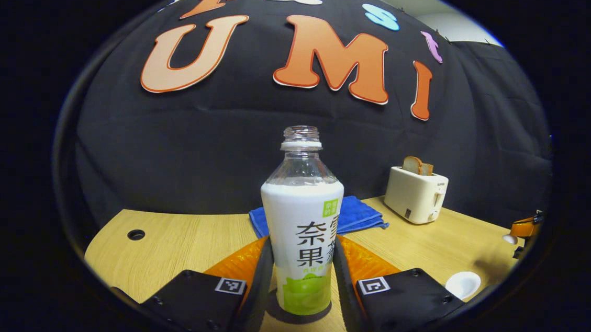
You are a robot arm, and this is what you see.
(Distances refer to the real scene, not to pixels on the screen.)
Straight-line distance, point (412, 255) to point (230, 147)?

0.532 m.

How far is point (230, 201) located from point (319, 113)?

0.372 m.

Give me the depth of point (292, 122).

0.421 m.

